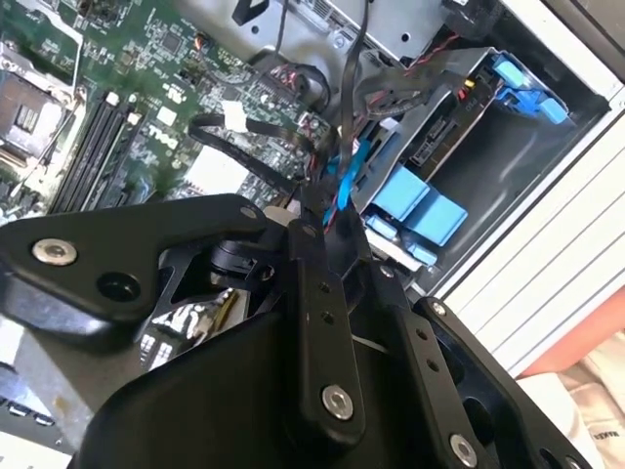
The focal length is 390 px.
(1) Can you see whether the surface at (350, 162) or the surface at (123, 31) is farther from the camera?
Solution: surface at (123, 31)
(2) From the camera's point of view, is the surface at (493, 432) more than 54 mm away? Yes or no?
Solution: Yes.
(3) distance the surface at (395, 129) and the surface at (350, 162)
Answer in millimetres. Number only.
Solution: 37
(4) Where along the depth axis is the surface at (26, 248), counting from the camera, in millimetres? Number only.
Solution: 65
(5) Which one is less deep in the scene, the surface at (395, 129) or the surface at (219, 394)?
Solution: surface at (219, 394)
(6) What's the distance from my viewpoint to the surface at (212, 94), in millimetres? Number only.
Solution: 320
